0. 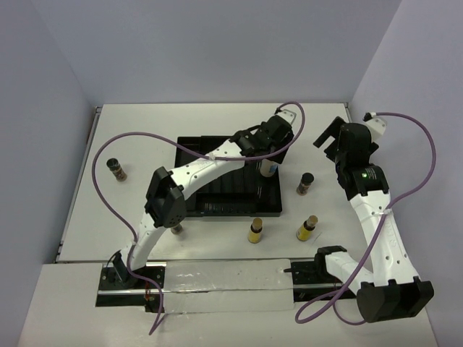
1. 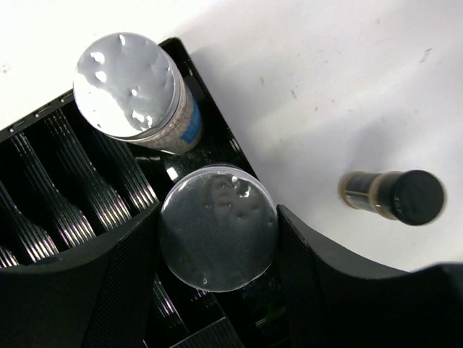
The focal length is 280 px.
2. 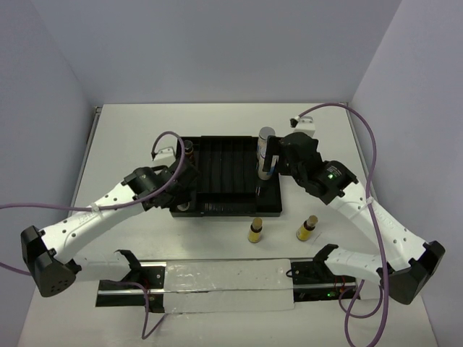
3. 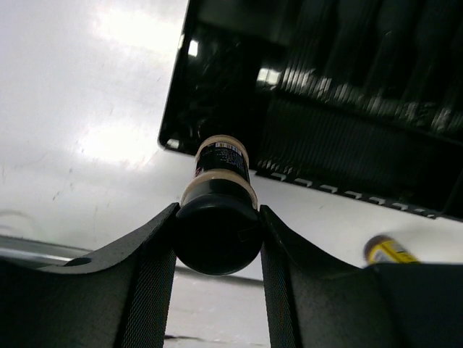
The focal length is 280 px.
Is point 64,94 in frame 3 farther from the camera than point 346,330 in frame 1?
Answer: Yep.
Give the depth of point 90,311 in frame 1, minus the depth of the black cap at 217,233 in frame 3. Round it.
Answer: -5 cm.
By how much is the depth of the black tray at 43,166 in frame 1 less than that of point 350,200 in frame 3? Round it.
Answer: 4 cm.
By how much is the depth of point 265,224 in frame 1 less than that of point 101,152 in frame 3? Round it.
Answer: 17 cm.
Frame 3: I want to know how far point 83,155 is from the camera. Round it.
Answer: 29 cm.
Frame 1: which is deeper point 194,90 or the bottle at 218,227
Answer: Point 194,90.
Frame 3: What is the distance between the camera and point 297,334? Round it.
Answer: 7 cm.
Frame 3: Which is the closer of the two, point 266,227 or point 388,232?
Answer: Point 266,227.
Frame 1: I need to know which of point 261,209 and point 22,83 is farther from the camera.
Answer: Point 22,83.
